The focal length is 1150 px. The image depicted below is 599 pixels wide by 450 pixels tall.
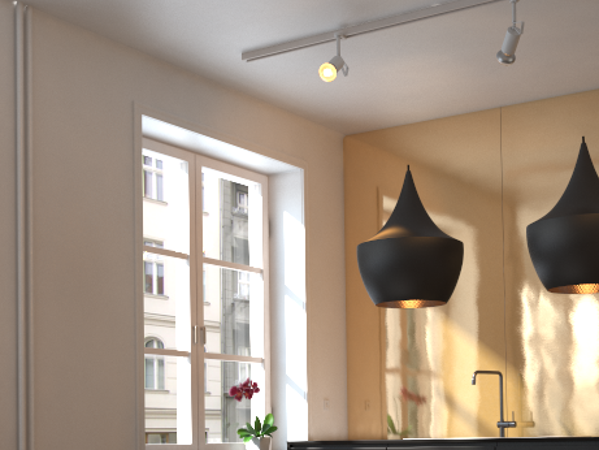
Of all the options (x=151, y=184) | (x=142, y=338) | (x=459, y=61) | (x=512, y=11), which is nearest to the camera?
(x=512, y=11)

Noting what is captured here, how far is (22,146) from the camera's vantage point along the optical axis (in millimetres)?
5008

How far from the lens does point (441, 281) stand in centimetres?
430

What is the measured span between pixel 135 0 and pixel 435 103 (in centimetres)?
217

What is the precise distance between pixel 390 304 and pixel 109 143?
1734 mm

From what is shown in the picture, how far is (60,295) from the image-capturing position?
5123 millimetres

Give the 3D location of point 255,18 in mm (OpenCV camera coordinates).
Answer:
(-199, -912, 5360)

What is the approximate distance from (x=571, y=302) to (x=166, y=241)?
46.6 metres

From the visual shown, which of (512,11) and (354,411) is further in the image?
(354,411)

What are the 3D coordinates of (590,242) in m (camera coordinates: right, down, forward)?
(0.97, 0.06, 3.88)

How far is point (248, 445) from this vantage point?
6356mm

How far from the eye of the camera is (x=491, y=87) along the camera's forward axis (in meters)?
6.42

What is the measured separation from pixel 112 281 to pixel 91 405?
1.97ft

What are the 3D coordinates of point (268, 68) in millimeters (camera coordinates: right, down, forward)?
(-159, -786, 6041)

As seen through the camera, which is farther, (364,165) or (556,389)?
(364,165)

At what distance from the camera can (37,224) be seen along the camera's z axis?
5.06 meters

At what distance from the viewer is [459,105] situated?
675cm

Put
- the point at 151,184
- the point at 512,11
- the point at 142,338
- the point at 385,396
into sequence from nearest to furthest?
the point at 512,11
the point at 142,338
the point at 385,396
the point at 151,184

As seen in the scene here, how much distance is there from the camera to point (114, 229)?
5.48 metres

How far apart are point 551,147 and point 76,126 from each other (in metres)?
2.71

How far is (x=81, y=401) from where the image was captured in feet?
16.9

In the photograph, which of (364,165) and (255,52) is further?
(364,165)

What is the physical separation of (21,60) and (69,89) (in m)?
0.33
